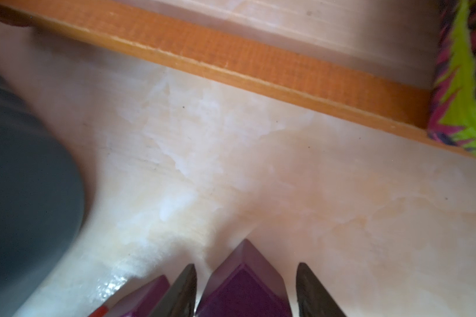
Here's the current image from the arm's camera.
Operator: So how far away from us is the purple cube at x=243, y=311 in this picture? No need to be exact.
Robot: 3 inches
